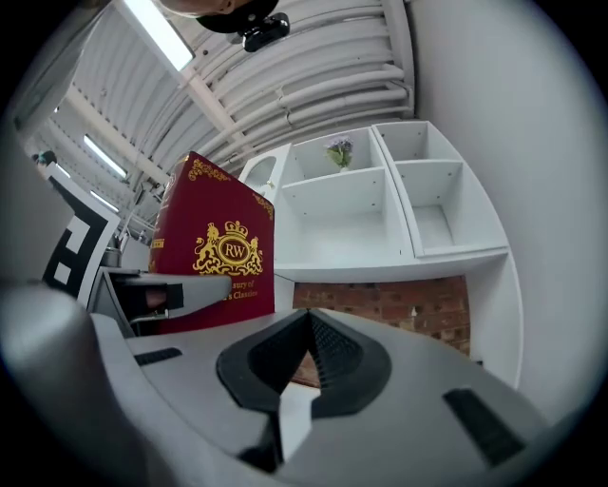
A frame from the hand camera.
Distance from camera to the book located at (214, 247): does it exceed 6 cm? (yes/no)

yes

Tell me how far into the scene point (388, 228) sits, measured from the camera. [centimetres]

49.1 cm

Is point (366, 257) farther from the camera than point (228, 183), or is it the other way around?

point (366, 257)

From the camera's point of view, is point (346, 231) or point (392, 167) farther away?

point (346, 231)

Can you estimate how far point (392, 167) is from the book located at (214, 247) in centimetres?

50.0 cm

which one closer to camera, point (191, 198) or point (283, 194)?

point (191, 198)

